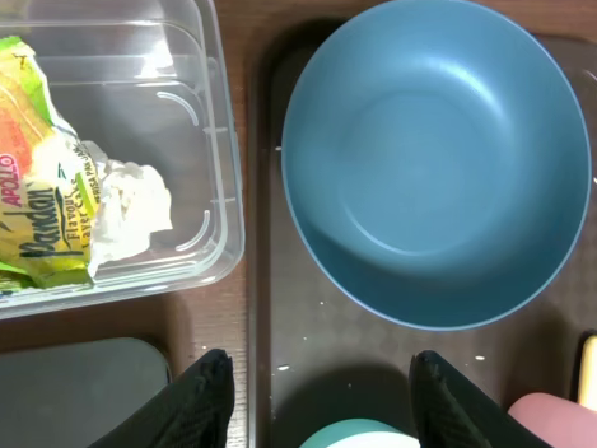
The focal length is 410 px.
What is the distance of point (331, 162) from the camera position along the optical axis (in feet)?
0.92

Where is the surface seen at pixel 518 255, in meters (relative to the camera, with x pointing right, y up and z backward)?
(0.151, -0.021, -0.274)

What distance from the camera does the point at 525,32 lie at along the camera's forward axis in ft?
0.83

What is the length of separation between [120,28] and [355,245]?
0.21 m

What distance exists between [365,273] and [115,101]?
0.20 m

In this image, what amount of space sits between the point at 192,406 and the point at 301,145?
0.21m

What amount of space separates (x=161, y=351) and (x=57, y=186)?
121 mm

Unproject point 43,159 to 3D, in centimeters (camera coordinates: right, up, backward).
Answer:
(-12.5, 3.2, -20.8)

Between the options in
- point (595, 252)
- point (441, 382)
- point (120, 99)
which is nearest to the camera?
point (441, 382)

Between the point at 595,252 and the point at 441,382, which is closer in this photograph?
the point at 441,382

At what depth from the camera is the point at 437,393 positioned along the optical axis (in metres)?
0.08

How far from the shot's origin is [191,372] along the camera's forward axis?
0.265 ft

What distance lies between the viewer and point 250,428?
0.894 feet

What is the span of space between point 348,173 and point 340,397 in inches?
6.08

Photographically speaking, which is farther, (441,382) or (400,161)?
(400,161)

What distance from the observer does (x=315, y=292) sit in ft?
0.92

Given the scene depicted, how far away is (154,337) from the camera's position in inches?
10.60

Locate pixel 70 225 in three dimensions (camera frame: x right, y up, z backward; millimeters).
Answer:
(-107, -1, -200)

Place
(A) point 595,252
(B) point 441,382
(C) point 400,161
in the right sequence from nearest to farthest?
1. (B) point 441,382
2. (C) point 400,161
3. (A) point 595,252

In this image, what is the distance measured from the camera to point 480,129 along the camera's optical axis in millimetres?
296

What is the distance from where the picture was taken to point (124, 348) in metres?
0.27

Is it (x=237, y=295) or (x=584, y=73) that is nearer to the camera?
(x=237, y=295)

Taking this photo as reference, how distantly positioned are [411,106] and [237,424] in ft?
0.82
